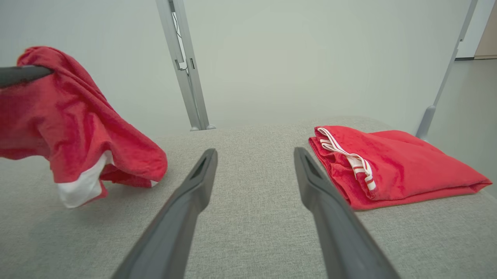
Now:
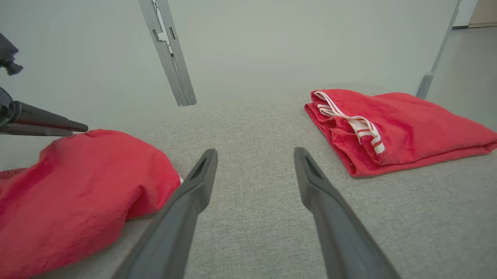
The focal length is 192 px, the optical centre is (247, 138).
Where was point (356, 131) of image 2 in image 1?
[353, 167]
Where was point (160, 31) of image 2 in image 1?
[182, 60]
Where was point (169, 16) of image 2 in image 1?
[190, 49]
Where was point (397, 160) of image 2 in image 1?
[387, 196]
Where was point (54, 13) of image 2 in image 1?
[89, 41]
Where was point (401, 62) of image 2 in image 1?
[403, 95]
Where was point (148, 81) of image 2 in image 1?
[166, 103]
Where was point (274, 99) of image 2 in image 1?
[281, 130]
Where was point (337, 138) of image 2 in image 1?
[336, 172]
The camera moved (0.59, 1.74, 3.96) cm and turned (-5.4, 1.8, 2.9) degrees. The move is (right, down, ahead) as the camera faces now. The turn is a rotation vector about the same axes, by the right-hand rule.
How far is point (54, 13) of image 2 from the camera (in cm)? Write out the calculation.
Same point in image 1: (89, 41)
Lens distortion: too large to triangulate
Depth ≈ 52.8 cm
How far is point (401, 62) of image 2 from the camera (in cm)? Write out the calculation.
Same point in image 1: (403, 95)
Lens distortion: small
Corrected for the turn = (403, 95) rotated by (5.4, -1.8, -2.9) degrees = (395, 69)
Shift in y = 69 - 62 = 7 px, too small to triangulate
Depth ≈ 71.4 cm
